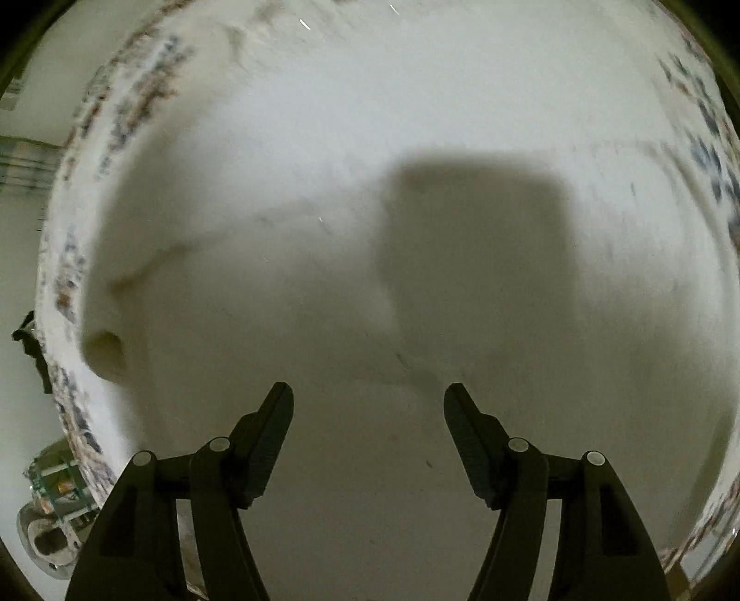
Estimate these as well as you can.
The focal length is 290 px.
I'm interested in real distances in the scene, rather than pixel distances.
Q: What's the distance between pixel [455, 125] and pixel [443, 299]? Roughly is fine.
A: 9 centimetres or so.
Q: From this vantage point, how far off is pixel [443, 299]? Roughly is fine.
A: About 13 centimetres from the camera.
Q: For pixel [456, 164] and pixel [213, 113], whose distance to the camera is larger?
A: Looks like pixel [213, 113].
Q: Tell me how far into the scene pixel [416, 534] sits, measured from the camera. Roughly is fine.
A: I'd say 13 centimetres.
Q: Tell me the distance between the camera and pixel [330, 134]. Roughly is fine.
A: It's about 14 centimetres away.
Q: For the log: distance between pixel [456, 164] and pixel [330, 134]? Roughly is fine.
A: Roughly 7 centimetres in a straight line.
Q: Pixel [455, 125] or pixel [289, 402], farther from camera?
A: It would be pixel [455, 125].
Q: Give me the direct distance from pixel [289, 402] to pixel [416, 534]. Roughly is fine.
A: Roughly 13 centimetres in a straight line.
